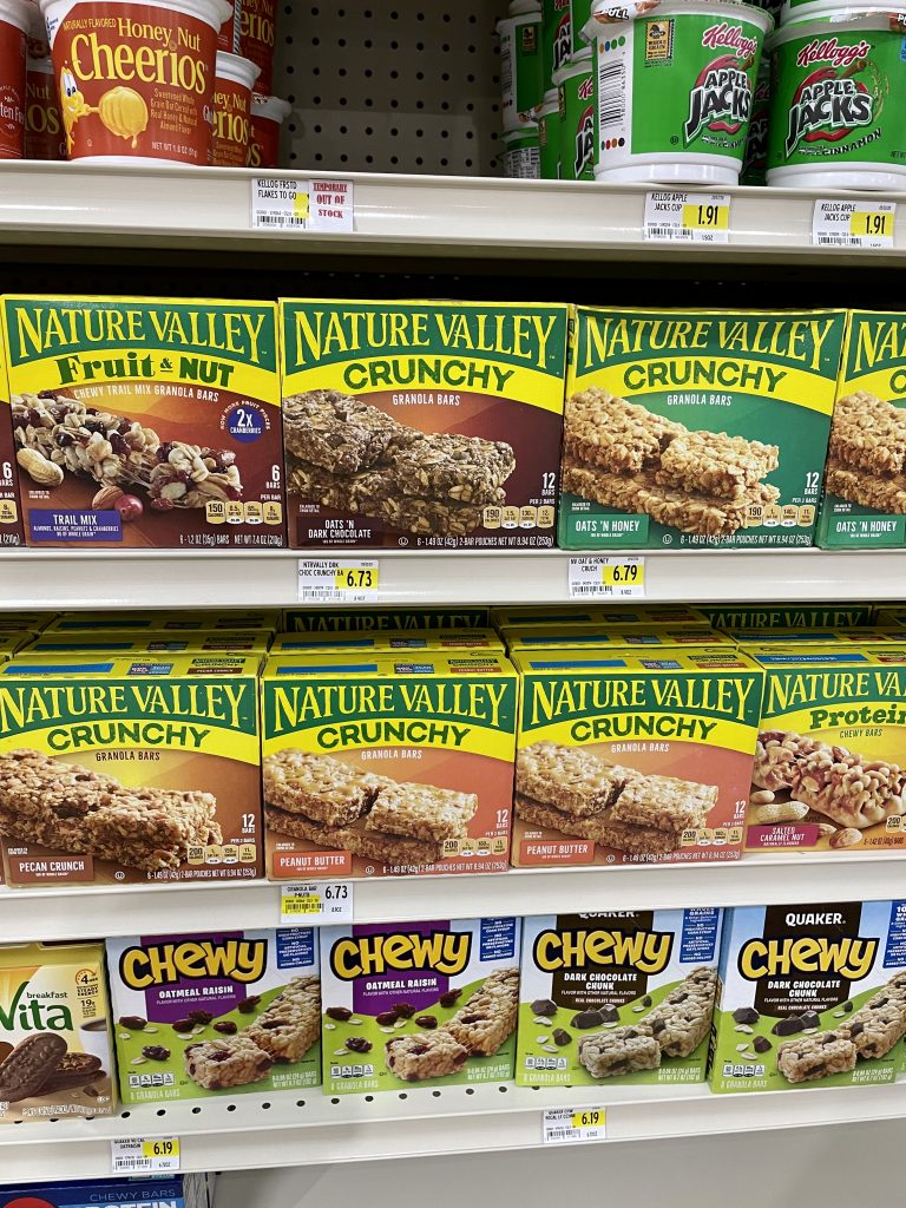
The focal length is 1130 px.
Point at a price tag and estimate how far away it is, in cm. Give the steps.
Location: (301, 204)
Edges: (251, 202), (353, 207)
Span in pixels = √((353 - 251)² + (207 - 202)²) = 102 px
Real span ≈ 6.1 cm
Distance from the camera = focal length · real span / span in pixels = 1130 · 6.1 / 102 = 67.6 cm
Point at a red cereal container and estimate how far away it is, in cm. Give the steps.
Location: (232, 110)
Edges: (230, 166), (235, 54)
Span in pixels = √((235 - 230)² + (166 - 54)²) = 112 px
Real span ≈ 7.6 cm
Distance from the camera = focal length · real span / span in pixels = 1130 · 7.6 / 112 = 76.7 cm
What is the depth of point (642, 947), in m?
0.86
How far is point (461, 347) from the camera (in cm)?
72.1
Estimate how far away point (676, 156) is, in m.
0.69
